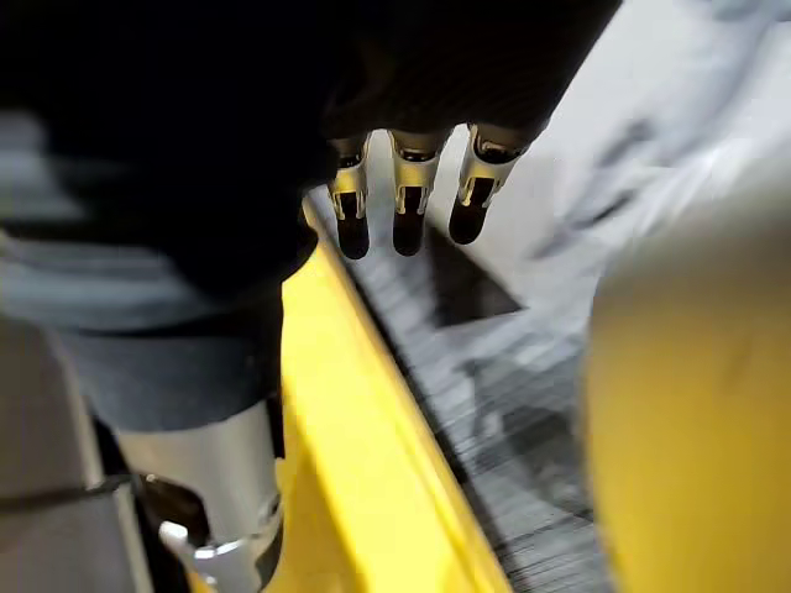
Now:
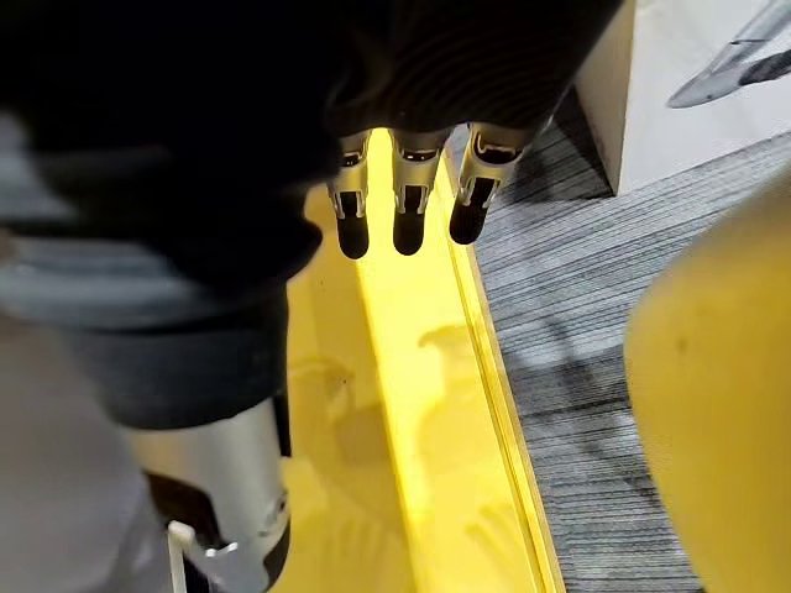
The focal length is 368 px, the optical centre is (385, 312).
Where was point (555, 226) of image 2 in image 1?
[482, 343]
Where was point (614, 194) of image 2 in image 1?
[523, 306]
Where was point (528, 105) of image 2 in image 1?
on the gripper
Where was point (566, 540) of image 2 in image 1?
out of view
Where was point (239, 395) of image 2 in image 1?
on the gripper
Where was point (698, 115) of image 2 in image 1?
[557, 254]
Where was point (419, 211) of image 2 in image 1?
on the gripper
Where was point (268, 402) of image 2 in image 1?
on the gripper
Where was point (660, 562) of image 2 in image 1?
out of view
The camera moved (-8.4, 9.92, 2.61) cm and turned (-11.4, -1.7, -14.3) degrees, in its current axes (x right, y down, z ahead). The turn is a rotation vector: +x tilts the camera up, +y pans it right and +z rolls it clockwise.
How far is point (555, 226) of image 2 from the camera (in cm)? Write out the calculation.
Match in image 1: (482, 343)
Lens distortion: small
With the camera's turn undone = (482, 343) rotated by (11.4, 1.7, 14.3) degrees = (492, 295)
Disparity in y = 295 - 226 = 69 px
Pixels from centre = 295 - 312 = -17 px
Depth = (focal length * move down - pixels from centre * move ahead) / disparity = (368 * 9.92 - (-17) * 2.61) / 69 = (3650.56 - (-44.37)) / 69 = 3694.93 / 69 = 53.5 cm
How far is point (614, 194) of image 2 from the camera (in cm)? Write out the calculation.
Match in image 1: (523, 306)
Lens distortion: small
With the camera's turn undone = (523, 306) rotated by (11.4, 1.7, 14.3) degrees = (544, 269)
Disparity in y = 269 - 194 = 75 px
Pixels from centre = 269 - 312 = -43 px
Depth = (focal length * move down - pixels from centre * move ahead) / disparity = (368 * 9.92 - (-43) * 2.61) / 75 = (3650.56 - (-112.23)) / 75 = 3762.79 / 75 = 50.2 cm
